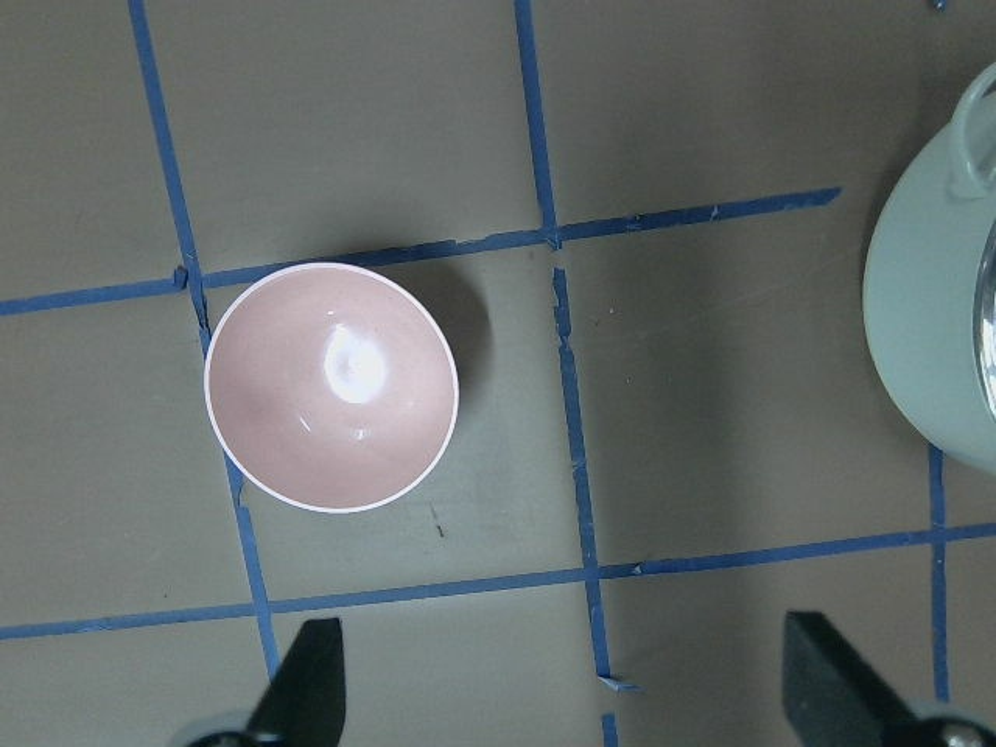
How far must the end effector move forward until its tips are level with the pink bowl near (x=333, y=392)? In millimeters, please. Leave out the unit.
324

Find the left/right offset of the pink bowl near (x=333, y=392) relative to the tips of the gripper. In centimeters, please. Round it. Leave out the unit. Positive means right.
-13

